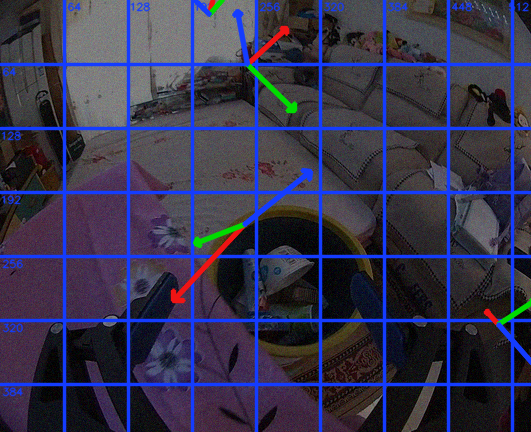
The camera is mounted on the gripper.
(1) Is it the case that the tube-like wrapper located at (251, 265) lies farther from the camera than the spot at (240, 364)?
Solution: Yes.
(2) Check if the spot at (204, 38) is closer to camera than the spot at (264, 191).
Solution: No.
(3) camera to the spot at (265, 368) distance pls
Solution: Around 15.9 centimeters.
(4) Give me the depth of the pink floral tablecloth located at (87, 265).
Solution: Around 20.4 centimeters.
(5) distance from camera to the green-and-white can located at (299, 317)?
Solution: Around 31.5 centimeters.
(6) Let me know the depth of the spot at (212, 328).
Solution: Around 18.1 centimeters.
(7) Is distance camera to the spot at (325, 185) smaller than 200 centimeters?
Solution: Yes.
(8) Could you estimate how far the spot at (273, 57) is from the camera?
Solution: Around 174.6 centimeters.
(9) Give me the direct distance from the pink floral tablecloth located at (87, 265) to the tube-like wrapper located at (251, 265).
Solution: Around 25.2 centimeters.
